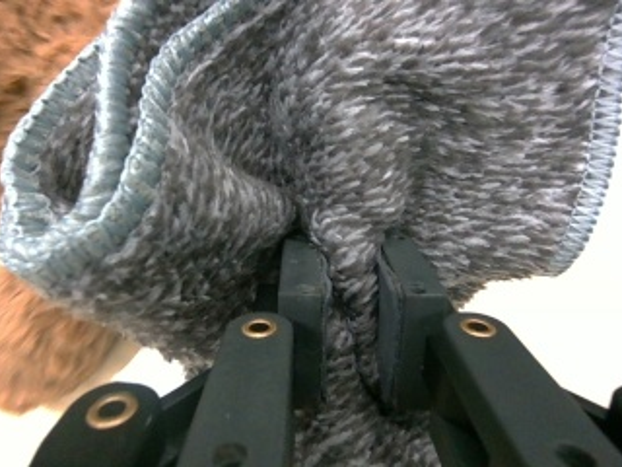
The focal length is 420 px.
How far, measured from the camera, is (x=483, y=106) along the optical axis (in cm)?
8.0

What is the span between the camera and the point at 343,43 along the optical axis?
0.259ft

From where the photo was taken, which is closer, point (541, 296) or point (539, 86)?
point (539, 86)

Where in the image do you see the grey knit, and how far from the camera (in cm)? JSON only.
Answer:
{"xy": [440, 125], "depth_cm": 8.4}

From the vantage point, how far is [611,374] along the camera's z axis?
0.644ft

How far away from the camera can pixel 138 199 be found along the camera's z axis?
63 millimetres

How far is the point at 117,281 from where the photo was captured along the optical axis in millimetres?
66

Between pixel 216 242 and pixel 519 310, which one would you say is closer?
pixel 216 242

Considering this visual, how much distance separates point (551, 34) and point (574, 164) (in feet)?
0.081

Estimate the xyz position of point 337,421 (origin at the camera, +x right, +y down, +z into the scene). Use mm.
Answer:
(5, 39, 87)

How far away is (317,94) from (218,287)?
42 mm

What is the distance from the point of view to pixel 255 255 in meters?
0.086

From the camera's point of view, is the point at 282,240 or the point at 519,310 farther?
the point at 519,310

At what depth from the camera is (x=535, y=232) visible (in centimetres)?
8.6

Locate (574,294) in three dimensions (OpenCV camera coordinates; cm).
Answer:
(13.3, 3.1, 21.4)

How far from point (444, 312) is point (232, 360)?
0.038m

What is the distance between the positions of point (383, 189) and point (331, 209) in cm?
1.1

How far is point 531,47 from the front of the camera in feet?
0.250
